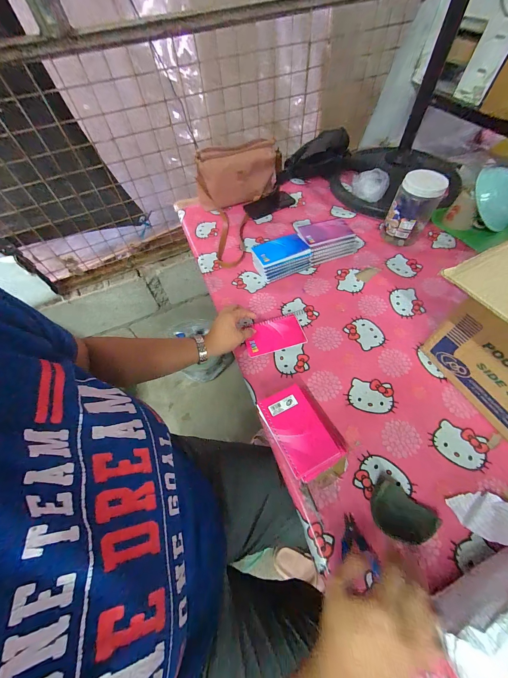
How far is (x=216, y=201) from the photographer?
32.53 inches

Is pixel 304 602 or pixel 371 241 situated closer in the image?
pixel 304 602

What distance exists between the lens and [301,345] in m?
0.56

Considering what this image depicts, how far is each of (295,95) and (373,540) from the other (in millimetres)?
1161

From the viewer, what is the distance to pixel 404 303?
1.994ft

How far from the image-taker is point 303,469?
39.5 cm

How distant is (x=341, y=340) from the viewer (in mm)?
567

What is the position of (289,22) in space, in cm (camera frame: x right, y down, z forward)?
(9.4, -84.1, 68.0)

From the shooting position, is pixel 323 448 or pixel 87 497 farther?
pixel 323 448

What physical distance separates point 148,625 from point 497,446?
0.55 m

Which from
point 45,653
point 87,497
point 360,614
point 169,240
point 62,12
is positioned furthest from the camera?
point 169,240

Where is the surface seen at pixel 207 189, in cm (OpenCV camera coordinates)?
(-14.3, -45.7, 78.3)

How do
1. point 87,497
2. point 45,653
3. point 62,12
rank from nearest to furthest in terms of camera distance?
point 45,653
point 87,497
point 62,12

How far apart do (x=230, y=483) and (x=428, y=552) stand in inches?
12.16

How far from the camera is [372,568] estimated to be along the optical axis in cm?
28.4

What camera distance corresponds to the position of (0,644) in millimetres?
131

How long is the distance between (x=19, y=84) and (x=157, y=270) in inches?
21.59

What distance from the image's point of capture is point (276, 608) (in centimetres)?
42.5

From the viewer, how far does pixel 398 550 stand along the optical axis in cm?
36.9

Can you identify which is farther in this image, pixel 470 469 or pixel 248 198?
pixel 248 198

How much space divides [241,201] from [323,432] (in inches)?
30.02

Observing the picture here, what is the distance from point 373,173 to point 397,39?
1.495ft

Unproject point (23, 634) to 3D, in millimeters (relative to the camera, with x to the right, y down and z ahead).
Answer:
(-125, 160, 138)
